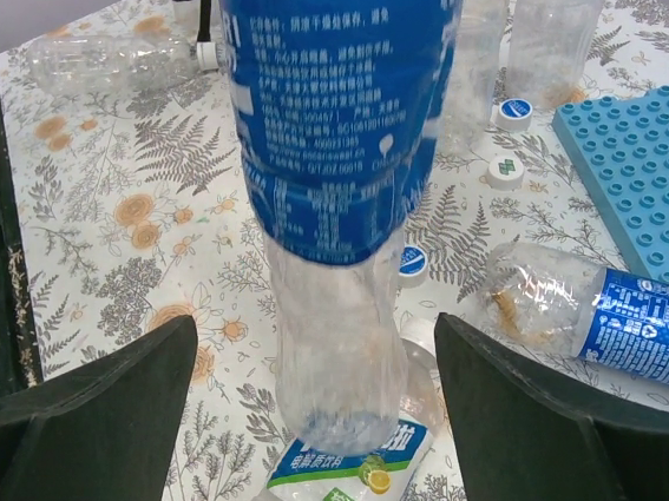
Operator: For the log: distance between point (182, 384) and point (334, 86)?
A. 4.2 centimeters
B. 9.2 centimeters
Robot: B. 9.2 centimeters
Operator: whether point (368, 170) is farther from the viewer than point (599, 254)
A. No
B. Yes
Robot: A. No
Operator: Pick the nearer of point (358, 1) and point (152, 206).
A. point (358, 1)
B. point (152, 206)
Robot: A. point (358, 1)
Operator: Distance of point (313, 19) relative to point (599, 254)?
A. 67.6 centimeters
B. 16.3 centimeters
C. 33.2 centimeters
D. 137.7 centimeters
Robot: C. 33.2 centimeters
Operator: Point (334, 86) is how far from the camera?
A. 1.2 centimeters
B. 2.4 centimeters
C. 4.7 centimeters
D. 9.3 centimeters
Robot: D. 9.3 centimeters
